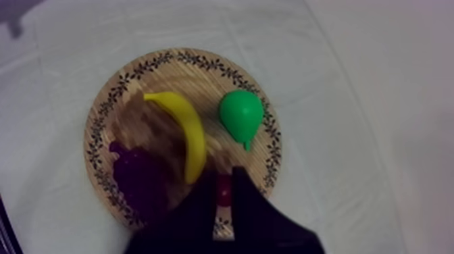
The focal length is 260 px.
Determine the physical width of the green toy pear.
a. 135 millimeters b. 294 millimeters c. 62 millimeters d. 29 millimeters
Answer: c.
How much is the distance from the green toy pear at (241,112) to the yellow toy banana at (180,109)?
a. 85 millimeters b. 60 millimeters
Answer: a.
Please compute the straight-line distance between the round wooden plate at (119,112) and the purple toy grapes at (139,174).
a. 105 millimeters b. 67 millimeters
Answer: a.
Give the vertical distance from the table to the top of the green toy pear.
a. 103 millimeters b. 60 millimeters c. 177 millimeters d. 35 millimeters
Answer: b.
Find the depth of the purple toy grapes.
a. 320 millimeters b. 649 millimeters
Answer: a.
